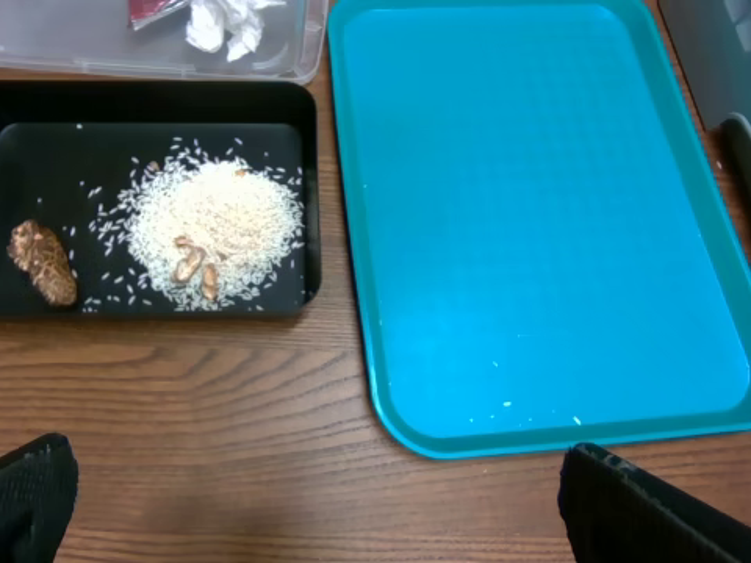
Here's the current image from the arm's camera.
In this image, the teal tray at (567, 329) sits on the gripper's right.
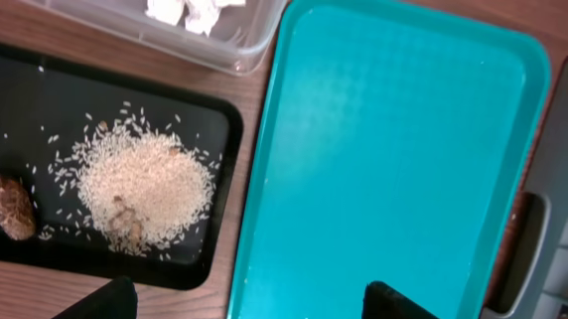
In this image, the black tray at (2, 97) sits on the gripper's left.
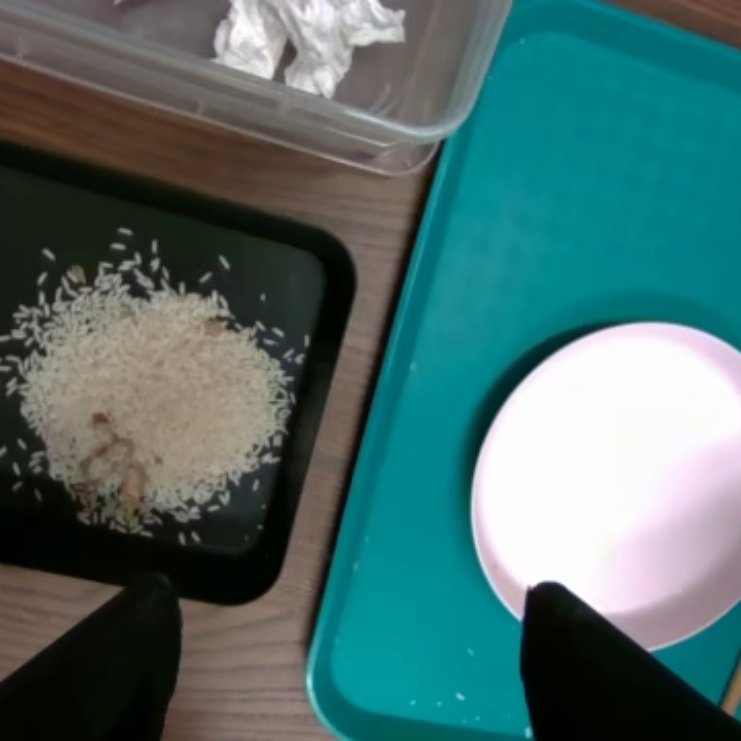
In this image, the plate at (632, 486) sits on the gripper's right.
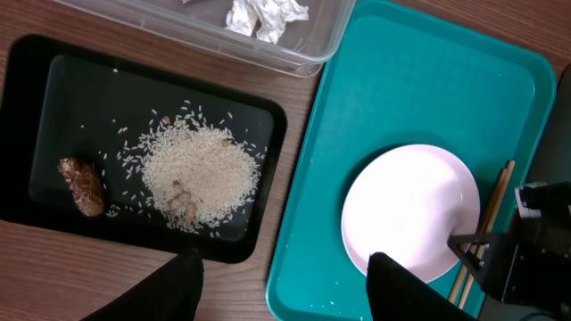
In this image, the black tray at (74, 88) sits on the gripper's left.
